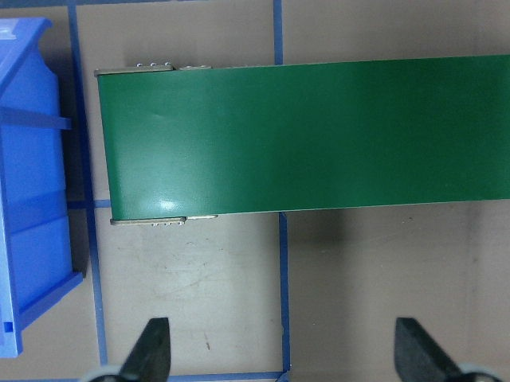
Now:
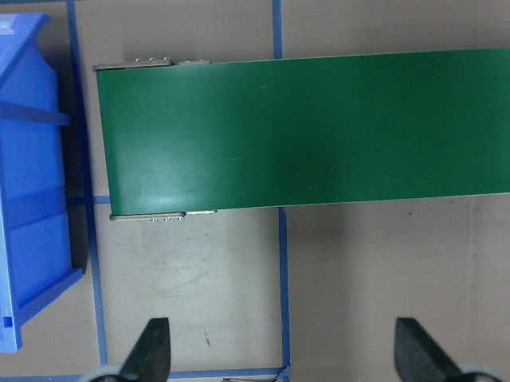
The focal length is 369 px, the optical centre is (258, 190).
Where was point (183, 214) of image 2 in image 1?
[184, 219]
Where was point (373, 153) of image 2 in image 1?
[373, 158]
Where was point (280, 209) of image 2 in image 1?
[280, 214]
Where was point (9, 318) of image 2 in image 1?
[10, 323]
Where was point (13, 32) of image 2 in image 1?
[14, 37]
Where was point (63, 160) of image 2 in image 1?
[64, 164]
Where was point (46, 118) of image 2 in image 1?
[47, 122]
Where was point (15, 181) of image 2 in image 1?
[16, 186]
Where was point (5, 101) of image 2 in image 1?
[7, 106]
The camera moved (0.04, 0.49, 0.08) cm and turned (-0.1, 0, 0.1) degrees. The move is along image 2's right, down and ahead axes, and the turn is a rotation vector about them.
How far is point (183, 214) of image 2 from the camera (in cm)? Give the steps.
In image 1: (184, 219)
Lens distortion: small
Without the rotation = (184, 219) rotated by (0.1, 0, -0.1) degrees = (184, 218)
Shift in y = 218 - 214 = 4 px, too small to triangulate
Depth by eye ≈ 39.1 cm
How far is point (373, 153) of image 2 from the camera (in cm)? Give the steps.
In image 1: (373, 158)
Lens distortion: small
Without the rotation = (373, 158) rotated by (0.1, 0, -0.1) degrees = (373, 157)
Shift in y = 157 - 153 = 4 px, too small to triangulate
Depth by eye ≈ 38.4 cm
